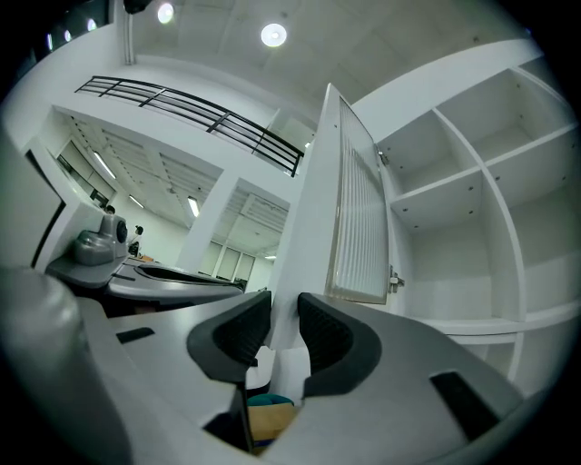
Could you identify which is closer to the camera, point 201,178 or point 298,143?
point 201,178

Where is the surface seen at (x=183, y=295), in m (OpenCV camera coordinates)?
(-0.060, 0.039, 0.064)

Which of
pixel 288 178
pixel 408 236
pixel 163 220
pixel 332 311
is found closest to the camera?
pixel 332 311

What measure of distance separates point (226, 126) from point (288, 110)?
5.777 ft

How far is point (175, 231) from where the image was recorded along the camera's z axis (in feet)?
13.094

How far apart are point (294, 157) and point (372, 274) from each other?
8.414 ft

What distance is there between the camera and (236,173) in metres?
1.562

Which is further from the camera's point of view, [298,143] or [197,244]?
[298,143]

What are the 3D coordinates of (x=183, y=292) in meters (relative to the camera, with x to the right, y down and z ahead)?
(-0.061, 0.037, 0.066)

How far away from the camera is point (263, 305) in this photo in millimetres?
95

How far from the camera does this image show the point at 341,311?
2.78 inches

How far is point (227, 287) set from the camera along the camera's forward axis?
0.332 ft

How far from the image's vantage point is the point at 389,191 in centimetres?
35.6

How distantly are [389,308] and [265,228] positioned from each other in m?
3.019

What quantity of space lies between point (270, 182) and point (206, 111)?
5.793 ft

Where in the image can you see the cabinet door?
(313, 195)

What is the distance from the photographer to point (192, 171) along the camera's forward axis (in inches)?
79.08

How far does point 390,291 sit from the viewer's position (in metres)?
0.242
